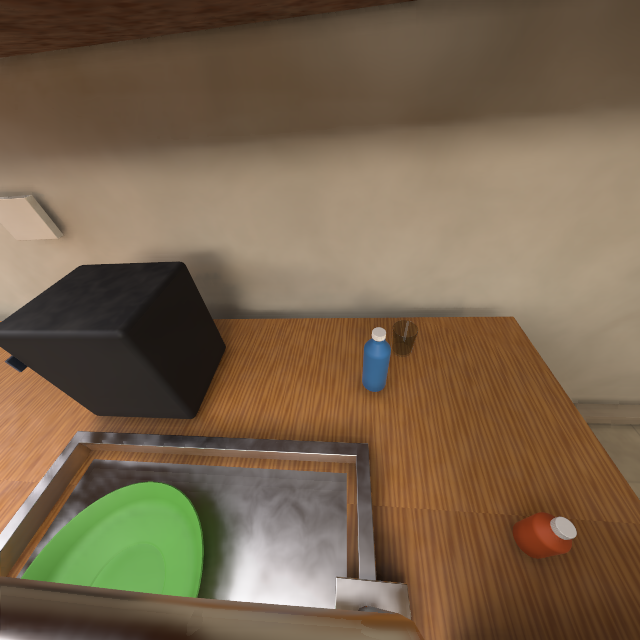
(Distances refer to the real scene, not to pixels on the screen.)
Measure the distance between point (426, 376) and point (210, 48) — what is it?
104.0cm

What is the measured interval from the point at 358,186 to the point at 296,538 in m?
0.94

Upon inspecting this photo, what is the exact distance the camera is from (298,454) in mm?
615

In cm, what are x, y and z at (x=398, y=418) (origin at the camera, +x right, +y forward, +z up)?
(21.2, 70.2, -26.6)

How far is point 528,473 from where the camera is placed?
58.6 cm

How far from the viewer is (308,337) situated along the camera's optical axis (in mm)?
948

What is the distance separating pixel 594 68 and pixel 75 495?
1.61m

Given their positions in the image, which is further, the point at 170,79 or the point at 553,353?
the point at 553,353

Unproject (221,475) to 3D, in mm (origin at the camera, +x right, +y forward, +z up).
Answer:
(-240, 634, -379)

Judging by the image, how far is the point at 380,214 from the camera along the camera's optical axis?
886mm

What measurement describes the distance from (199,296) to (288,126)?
549mm

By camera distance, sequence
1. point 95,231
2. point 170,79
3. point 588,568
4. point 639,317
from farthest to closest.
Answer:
point 639,317 → point 95,231 → point 170,79 → point 588,568

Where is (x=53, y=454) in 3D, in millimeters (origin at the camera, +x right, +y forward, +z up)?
(-724, 707, -366)

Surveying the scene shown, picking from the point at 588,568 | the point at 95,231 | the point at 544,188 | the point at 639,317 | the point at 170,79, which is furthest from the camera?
the point at 639,317

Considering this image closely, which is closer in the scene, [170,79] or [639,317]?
[170,79]

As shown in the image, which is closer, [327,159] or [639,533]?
[639,533]

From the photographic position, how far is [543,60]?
0.61 m

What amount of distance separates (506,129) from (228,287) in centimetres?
108.2

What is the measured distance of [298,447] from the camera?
61.9cm

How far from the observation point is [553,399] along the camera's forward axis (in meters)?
0.70

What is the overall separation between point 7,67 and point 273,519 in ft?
4.38

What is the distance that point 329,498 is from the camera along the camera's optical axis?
0.58 metres

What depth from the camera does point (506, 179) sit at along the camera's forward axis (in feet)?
2.58
